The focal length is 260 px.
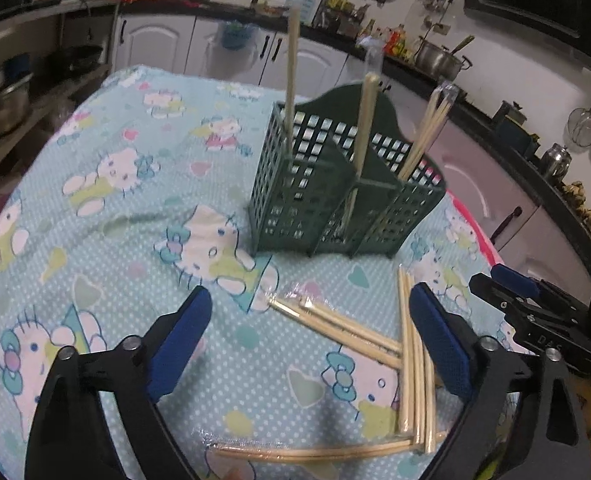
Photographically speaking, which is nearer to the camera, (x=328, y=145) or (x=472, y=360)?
(x=472, y=360)

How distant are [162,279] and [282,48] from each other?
1.299 metres

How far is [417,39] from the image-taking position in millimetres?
1254

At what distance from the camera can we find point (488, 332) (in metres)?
0.263

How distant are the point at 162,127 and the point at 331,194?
0.958 ft

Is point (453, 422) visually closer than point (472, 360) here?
No

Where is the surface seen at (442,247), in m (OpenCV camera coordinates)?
(0.223, 0.014, 0.356)

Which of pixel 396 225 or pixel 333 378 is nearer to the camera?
pixel 333 378

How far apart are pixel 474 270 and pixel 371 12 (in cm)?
190.5

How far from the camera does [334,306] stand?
23.2 cm

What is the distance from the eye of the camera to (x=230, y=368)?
0.545ft

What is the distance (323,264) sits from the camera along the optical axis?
263 millimetres

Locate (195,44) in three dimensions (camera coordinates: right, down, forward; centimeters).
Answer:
(-49.5, -92.3, 93.7)

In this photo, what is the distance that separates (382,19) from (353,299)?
79.99 inches

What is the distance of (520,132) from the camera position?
1.616ft

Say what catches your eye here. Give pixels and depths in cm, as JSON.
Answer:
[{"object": "pale blue cartoon-cat cloth", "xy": [107, 222], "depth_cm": 20.4}, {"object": "green slotted holder", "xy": [341, 201], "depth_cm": 21.6}]

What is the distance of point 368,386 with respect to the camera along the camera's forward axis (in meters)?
0.187

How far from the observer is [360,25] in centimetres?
131.5
